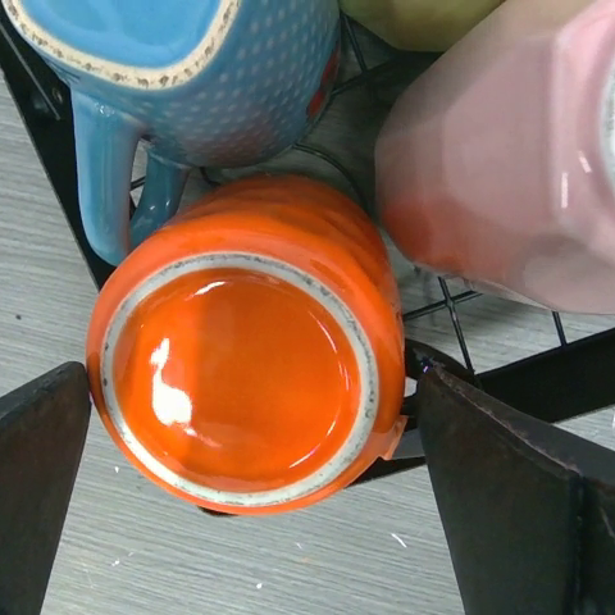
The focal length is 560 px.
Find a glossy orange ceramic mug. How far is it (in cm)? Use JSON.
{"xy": [247, 333], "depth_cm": 13.2}
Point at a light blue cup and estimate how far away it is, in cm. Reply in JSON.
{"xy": [199, 76], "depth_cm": 11.0}
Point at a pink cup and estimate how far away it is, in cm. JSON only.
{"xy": [595, 150], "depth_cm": 9.1}
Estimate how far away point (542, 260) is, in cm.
10.1
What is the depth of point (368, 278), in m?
0.130
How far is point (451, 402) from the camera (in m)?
0.124
